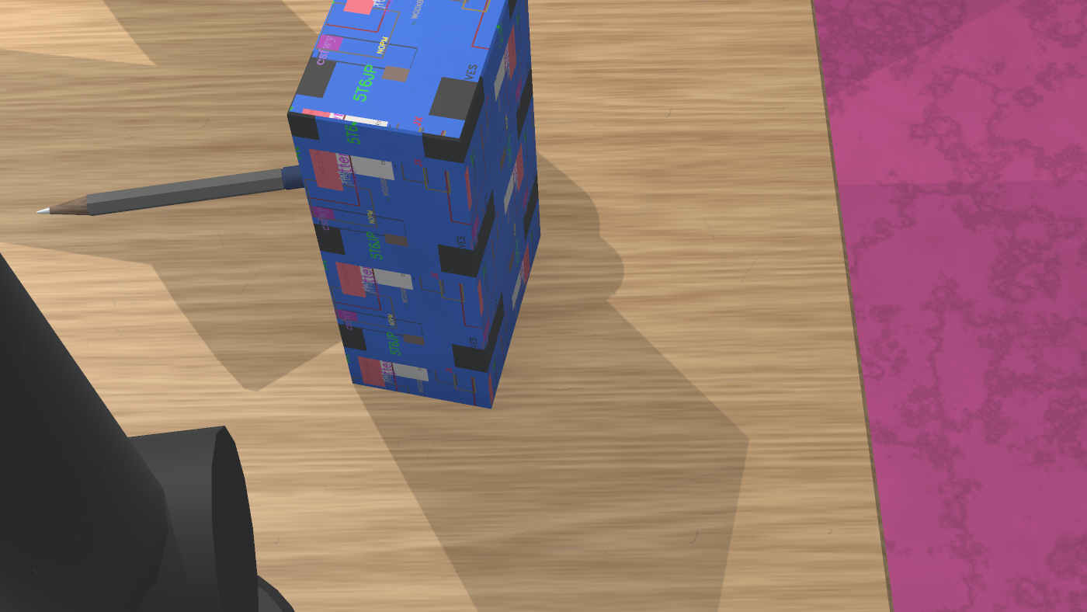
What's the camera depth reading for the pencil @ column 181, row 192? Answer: 28.2 inches
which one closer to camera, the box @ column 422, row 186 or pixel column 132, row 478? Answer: pixel column 132, row 478
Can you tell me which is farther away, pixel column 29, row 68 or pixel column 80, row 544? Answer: pixel column 29, row 68
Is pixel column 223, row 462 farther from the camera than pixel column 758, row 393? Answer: no
